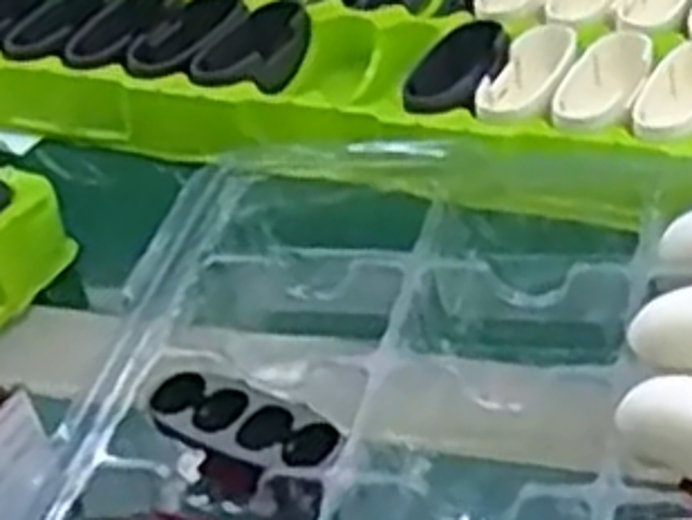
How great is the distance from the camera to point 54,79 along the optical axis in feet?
2.00

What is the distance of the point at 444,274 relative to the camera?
18.28 inches

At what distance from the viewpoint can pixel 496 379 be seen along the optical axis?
0.46m

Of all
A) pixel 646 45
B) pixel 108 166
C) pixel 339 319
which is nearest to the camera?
pixel 339 319

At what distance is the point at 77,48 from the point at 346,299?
0.687ft

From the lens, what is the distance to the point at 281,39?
2.017 ft

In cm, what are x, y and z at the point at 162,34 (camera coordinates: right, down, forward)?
(-7.8, -9.7, 62.5)

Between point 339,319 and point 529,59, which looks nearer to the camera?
point 339,319

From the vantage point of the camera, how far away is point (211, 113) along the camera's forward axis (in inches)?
22.87

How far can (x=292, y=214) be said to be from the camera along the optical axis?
514mm

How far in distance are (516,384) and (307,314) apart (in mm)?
73

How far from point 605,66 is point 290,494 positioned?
0.775ft

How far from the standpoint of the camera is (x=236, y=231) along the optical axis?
0.50 metres

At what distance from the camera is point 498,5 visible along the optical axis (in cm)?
61.3

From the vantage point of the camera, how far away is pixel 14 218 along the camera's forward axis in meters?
0.52

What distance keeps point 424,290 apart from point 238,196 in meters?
0.08

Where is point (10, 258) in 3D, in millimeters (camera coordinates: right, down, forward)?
(-113, -1, 513)

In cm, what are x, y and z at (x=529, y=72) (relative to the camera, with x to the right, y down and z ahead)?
(7.3, -7.5, 57.1)

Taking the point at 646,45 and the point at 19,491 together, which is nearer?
the point at 19,491

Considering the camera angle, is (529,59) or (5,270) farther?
(529,59)

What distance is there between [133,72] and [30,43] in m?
0.06

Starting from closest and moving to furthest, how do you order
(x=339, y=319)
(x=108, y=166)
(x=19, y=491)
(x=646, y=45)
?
(x=19, y=491)
(x=339, y=319)
(x=646, y=45)
(x=108, y=166)

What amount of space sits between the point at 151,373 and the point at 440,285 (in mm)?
96
